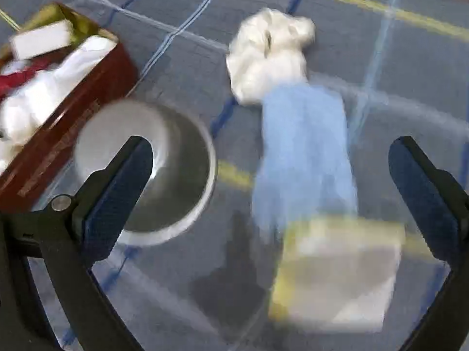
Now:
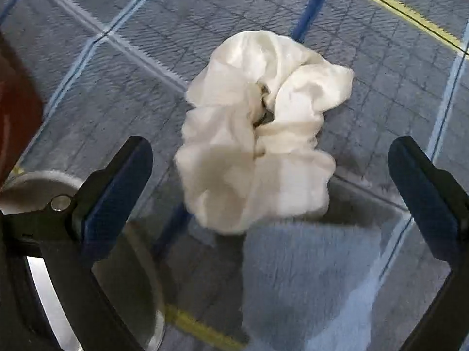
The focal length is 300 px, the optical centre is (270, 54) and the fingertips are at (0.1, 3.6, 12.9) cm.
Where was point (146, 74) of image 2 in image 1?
[205, 46]
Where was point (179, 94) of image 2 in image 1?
[224, 51]
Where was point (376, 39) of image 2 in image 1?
[333, 13]
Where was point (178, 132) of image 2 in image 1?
[225, 67]
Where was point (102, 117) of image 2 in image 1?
[180, 67]
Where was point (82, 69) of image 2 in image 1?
[165, 48]
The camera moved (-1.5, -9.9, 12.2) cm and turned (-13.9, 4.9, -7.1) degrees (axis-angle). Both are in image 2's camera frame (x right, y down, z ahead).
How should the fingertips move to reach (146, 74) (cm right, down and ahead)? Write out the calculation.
In image 1: (205, 46)
Lens distortion: small
With the camera's turn undone = (205, 46) rotated by (13.9, -4.9, 7.1) degrees = (181, -40)
Disparity in y = -40 − 74 = -114 px
Pixels from centre = -40 − 54 = -94 px
Depth = (focal length × move down − pixels from centre × move ahead) / disparity = (300 × (-9.9) − (-94) × 12.2) / (-114) = (-2970 − (-1146.8)) / (-114) = -1823.2 / (-114) = 16.0 cm
Right of the camera ≈ -7.0 cm
Down from the camera ≈ 1.1 cm
From the fingertips = (right, down, depth) − fingertips = (-7.0, 1.1, 16.0) − (0.1, 3.6, 12.9) = (-7.1, -2.5, 3.1) cm
If I closed now, would that point be between the fingertips? no
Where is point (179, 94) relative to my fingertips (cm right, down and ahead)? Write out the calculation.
In image 1: (224, 51)
Lens distortion: small
With the camera's turn undone = (224, 51) rotated by (13.9, -4.9, 7.1) degrees = (201, -32)
Disparity in y = -32 − 94 = -126 px
Pixels from centre = -32 − 54 = -86 px
Depth = (focal length × move down − pixels from centre × move ahead) / disparity = (300 × (-9.9) − (-86) × 12.2) / (-126) = (-2970 − (-1049.2)) / (-126) = -1920.8 / (-126) = 15.2 cm
Right of the camera ≈ -4.8 cm
Down from the camera ≈ 2.1 cm
From the fingertips = (right, down, depth) − fingertips = (-4.8, 2.1, 15.2) − (0.1, 3.6, 12.9) = (-4.9, -1.5, 2.3) cm
If I closed now, would that point be between the fingertips? no
